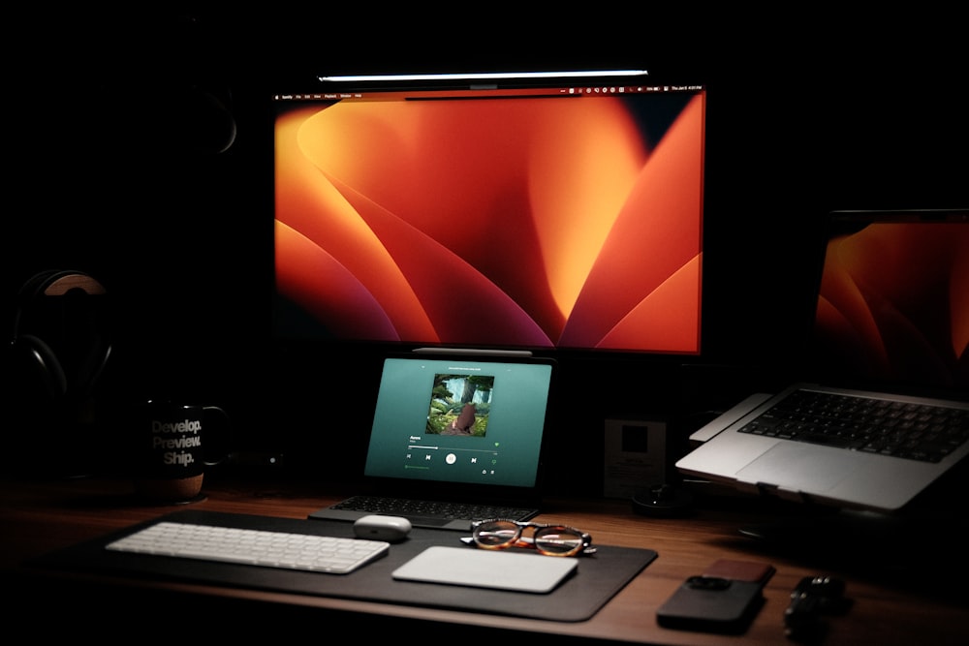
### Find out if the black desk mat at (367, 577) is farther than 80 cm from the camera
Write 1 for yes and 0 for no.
1

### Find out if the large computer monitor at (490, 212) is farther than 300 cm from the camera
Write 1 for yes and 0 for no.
0

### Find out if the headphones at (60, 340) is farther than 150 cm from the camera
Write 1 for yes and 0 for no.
1

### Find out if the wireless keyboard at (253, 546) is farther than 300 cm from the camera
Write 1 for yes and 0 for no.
0

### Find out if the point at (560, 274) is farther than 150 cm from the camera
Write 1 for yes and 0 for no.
1

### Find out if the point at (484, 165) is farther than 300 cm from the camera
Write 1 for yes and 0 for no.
0

